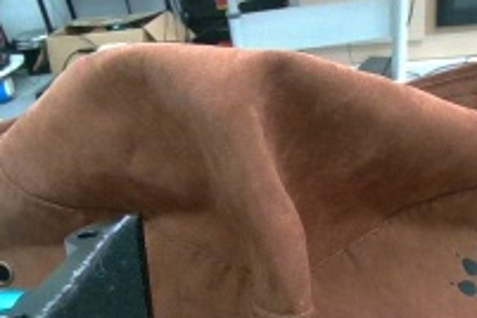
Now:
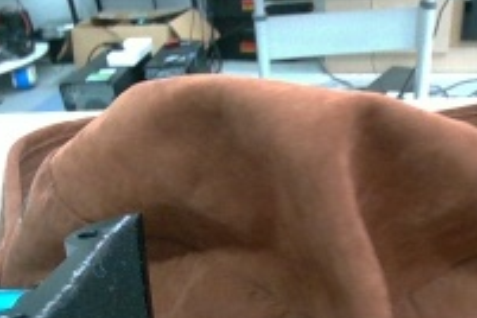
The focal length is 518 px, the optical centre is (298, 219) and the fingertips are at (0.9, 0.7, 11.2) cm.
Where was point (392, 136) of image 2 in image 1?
[305, 89]
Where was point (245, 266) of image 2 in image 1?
[187, 229]
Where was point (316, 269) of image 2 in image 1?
[241, 218]
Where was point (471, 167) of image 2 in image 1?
[384, 116]
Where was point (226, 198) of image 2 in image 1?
[162, 162]
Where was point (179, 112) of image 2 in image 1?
[109, 83]
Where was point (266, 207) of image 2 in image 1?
[199, 167]
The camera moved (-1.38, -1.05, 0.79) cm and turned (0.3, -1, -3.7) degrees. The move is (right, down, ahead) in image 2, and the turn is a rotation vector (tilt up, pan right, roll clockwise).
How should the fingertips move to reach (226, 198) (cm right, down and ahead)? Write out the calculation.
In image 1: (162, 162)
Lens distortion: small
With the camera's turn undone = (162, 162) rotated by (-0.3, 1, 3.7) degrees = (176, 157)
Shift in x = 176 − 226 = -50 px
Pixels from centre = 176 − 298 = -122 px
Depth = (focal length × move right − pixels from centre × move ahead) / shift = (518 × (-1.38) − (-122) × 0.79) / (-50) = (-714.84 − (-96.38)) / (-50) = -618.46 / (-50) = 12.4 cm
Right of the camera = (x − centre x) × depth / focal length = (226 − 298) × 12.4 / 518 = -1.7 cm
Down from the camera = (y − centre y) × depth / focal length = (198 − 219) × 12.4 / 518 = -0.5 cm
Offset = (right, down, depth) − fingertips = (-1.7, -0.5, 12.4) − (0.9, 0.7, 11.2) = (-2.6, -1.2, 1.2) cm
Between the fingers? maybe
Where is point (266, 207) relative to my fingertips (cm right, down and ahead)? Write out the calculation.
In image 1: (199, 167)
Lens distortion: small
With the camera's turn undone = (199, 167) rotated by (-0.3, 1, 3.7) degrees = (212, 164)
Shift in x = 212 − 266 = -54 px
Pixels from centre = 212 − 298 = -86 px
Depth = (focal length × move right − pixels from centre × move ahead) / shift = (518 × (-1.38) − (-86) × 0.79) / (-54) = (-714.84 − (-67.94)) / (-54) = -646.9 / (-54) = 12.0 cm
Right of the camera = (x − centre x) × depth / focal length = (266 − 298) × 12.0 / 518 = -0.7 cm
Down from the camera = (y − centre y) × depth / focal length = (207 − 219) × 12.0 / 518 = -0.3 cm
Offset = (right, down, depth) − fingertips = (-0.7, -0.3, 12.0) − (0.9, 0.7, 11.2) = (-1.6, -1.0, 0.8) cm
Between the fingers? maybe
